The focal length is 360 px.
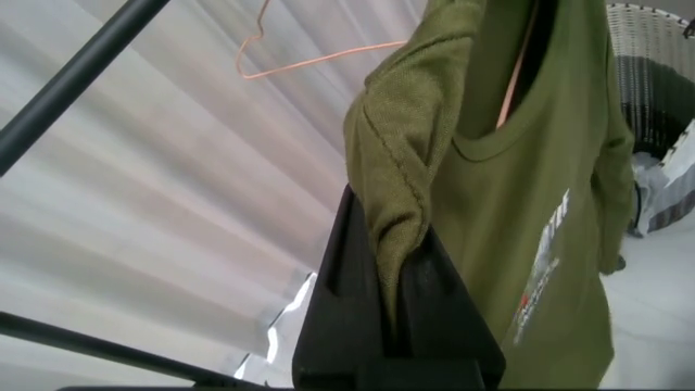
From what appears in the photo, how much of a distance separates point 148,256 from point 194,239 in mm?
148

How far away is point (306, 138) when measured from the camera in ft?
4.257

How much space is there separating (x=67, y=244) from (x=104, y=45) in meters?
0.769

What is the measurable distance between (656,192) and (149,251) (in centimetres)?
128.0

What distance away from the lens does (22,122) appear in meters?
0.435

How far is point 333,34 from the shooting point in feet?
4.002

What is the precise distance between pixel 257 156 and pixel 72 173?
0.522 m

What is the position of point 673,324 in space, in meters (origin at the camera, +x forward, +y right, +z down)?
(0.836, 0.781, 0.300)

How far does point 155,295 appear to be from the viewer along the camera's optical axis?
1.178m

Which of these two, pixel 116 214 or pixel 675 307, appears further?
pixel 116 214

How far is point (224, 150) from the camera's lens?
3.774ft

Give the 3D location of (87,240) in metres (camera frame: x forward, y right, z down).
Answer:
(1.002, -0.741, 0.121)

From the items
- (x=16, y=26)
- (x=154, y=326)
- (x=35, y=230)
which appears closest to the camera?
(x=16, y=26)

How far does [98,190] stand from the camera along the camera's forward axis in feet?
3.193

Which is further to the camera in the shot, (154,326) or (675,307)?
(154,326)

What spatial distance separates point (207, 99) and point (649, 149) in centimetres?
131.6

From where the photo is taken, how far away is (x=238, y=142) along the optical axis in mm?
1165

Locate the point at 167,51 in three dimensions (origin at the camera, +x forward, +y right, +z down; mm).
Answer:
(947, -482, -397)

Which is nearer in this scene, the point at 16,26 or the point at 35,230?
the point at 16,26

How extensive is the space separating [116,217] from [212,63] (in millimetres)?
533

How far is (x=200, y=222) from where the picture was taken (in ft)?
3.899

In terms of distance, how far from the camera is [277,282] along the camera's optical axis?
146.9 cm

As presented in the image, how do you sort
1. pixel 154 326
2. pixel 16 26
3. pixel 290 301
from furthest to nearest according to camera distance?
pixel 290 301 → pixel 154 326 → pixel 16 26
